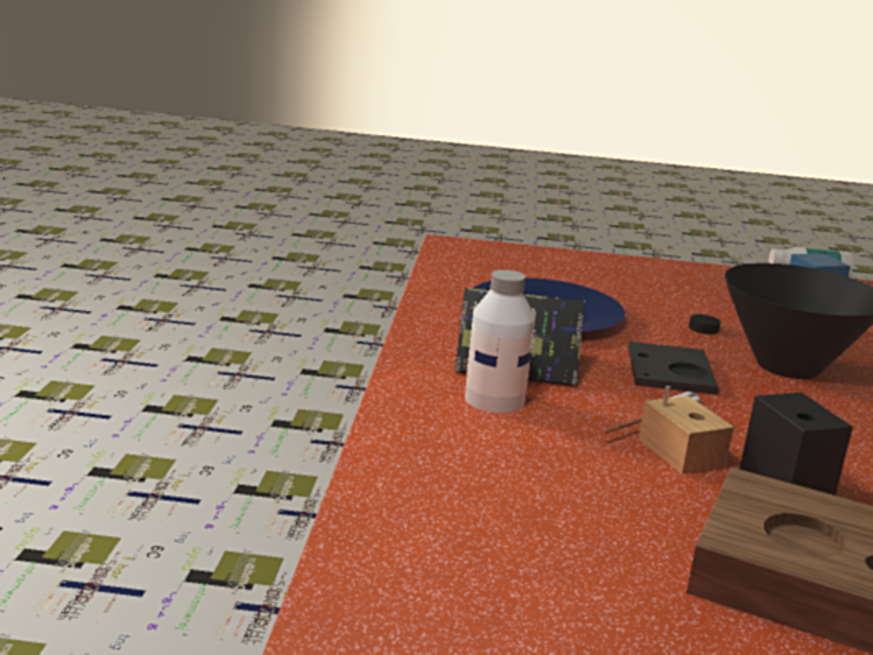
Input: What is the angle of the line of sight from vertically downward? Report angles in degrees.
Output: 69
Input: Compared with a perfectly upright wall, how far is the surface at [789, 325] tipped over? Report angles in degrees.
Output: 28
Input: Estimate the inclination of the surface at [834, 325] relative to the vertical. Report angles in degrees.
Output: 26
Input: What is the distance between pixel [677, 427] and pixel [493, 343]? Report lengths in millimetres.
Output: 176
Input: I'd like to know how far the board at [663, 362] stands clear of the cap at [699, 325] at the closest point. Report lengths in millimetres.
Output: 74
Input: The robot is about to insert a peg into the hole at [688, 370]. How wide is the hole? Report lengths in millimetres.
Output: 40
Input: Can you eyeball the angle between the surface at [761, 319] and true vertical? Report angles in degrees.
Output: 28
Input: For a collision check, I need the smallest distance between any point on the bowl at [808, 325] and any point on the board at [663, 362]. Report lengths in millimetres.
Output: 45
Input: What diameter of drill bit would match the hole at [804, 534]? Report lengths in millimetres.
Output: 55
